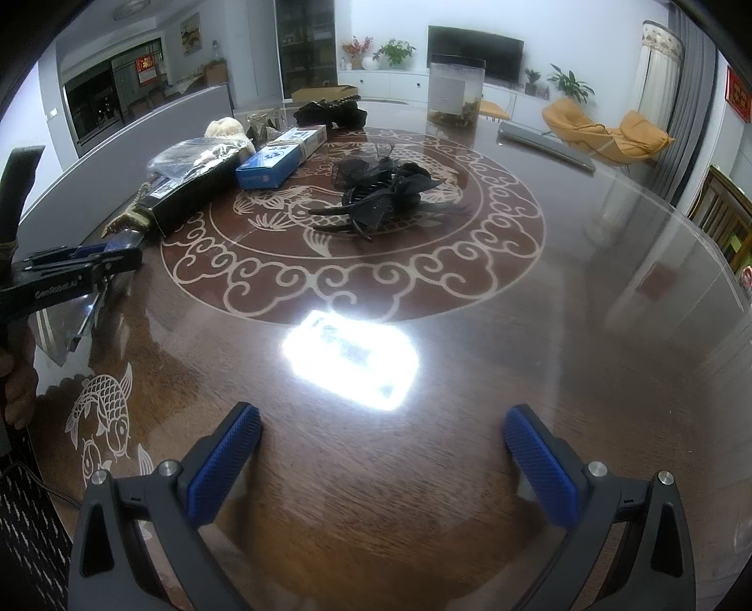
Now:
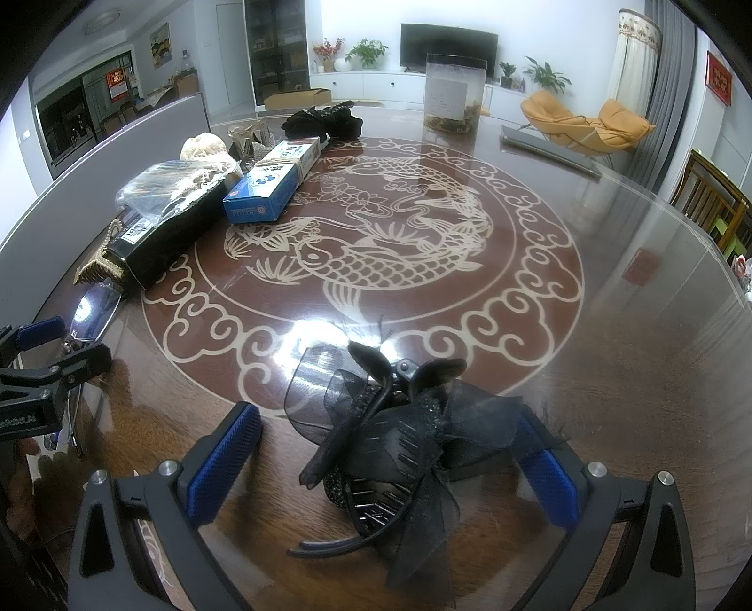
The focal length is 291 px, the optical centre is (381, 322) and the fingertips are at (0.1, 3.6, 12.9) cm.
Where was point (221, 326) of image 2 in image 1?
[220, 258]
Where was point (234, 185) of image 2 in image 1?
[247, 159]
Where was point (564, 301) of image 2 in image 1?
[517, 256]
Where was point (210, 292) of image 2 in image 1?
[217, 236]
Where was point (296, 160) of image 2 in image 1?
[301, 142]
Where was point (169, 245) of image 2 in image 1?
[189, 202]
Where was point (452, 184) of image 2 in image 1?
[435, 165]
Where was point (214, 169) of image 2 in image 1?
[231, 145]
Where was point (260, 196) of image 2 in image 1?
[265, 167]
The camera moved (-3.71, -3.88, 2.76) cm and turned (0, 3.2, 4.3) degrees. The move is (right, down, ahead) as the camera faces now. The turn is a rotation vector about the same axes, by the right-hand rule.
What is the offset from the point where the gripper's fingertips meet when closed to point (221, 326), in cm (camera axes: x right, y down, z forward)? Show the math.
Same point in image 1: (220, 258)
Lens distortion: too large to triangulate
Depth ≈ 14.6 cm
Right of the camera ≈ -9.0 cm
Down from the camera ≈ 0.2 cm
Offset = (right, down, depth) - fingertips = (-9.0, 0.2, 14.6) - (0.1, 3.6, 12.9) = (-9.1, -3.4, 1.7) cm
Would the fingertips close on that exact spot? no
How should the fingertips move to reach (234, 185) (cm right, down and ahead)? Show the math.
Same point in image 1: (247, 159)
Lens distortion: too large to triangulate
Depth ≈ 19.8 cm
Right of the camera ≈ -12.1 cm
Down from the camera ≈ -11.3 cm
Offset = (right, down, depth) - fingertips = (-12.1, -11.3, 19.8) - (0.1, 3.6, 12.9) = (-12.2, -14.9, 6.9) cm
Would the fingertips close on that exact spot? no
